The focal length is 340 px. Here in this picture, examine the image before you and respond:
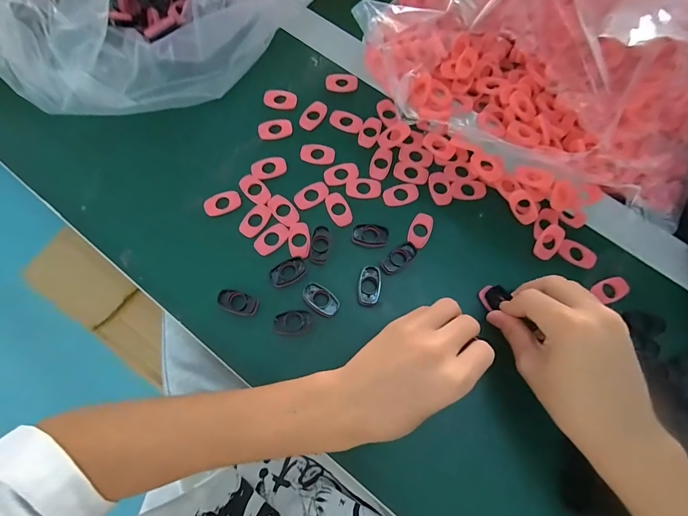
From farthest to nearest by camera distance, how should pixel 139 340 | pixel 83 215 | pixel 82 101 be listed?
pixel 139 340 → pixel 83 215 → pixel 82 101

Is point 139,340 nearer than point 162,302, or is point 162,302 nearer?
point 162,302

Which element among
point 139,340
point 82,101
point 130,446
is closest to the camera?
point 130,446

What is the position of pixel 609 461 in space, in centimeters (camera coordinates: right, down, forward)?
(15.8, 12.1, 20.4)

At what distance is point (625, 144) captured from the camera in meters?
0.324

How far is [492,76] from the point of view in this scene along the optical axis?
357 millimetres

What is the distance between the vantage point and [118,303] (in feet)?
2.185

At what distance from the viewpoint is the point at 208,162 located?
0.336 meters

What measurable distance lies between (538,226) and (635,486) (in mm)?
195

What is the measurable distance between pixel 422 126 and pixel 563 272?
0.615 feet

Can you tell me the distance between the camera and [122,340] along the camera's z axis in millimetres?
696

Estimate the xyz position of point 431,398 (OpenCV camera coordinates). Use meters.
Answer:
(0.054, 0.086, 0.212)

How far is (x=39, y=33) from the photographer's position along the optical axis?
271mm

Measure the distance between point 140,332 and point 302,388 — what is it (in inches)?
24.57

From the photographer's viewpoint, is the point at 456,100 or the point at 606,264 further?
the point at 456,100

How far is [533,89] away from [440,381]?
313mm

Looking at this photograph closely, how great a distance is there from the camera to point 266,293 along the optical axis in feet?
0.956

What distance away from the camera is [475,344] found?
232mm

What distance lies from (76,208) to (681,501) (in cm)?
49.1

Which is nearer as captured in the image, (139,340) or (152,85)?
(152,85)

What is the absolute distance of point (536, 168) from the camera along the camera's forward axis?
31.5 centimetres

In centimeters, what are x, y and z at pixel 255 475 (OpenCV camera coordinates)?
(-9.4, 23.3, 36.9)

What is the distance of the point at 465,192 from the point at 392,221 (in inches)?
3.00
